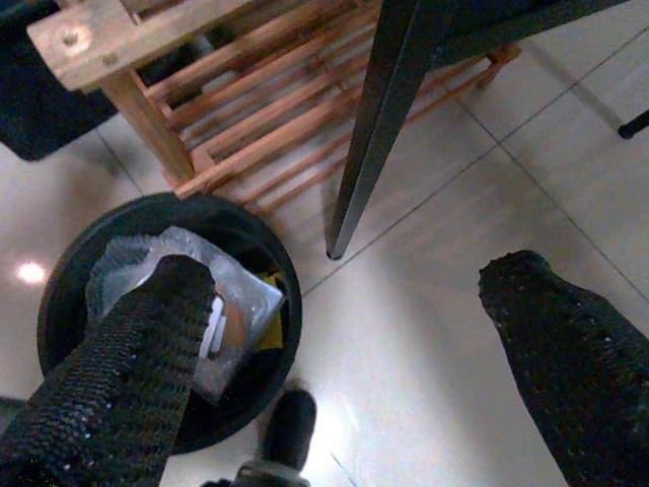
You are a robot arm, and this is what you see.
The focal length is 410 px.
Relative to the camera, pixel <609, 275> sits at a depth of 26 in.
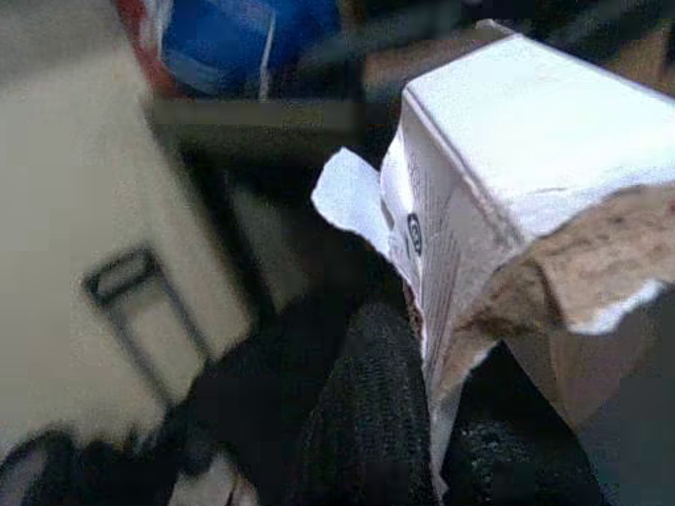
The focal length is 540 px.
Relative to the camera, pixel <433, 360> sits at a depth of 3 in.
